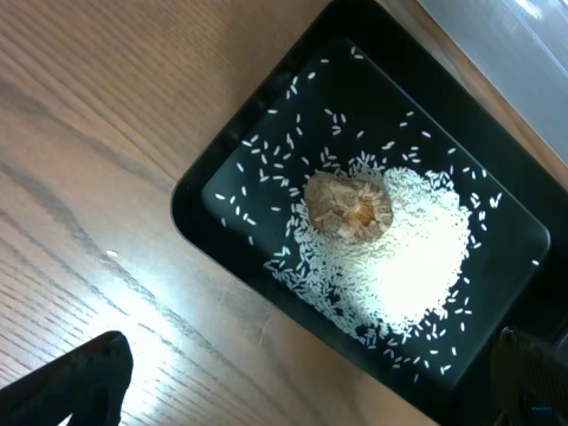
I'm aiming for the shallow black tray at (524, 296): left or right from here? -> Compared with the jaws, the shallow black tray at (524, 296) is off to the right.
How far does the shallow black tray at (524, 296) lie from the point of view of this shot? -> The distance between the lens and the shallow black tray at (524, 296) is 31.4 centimeters.
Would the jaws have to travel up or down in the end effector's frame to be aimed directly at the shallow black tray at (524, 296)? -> In the tool frame, the vertical direction toward the shallow black tray at (524, 296) is down.
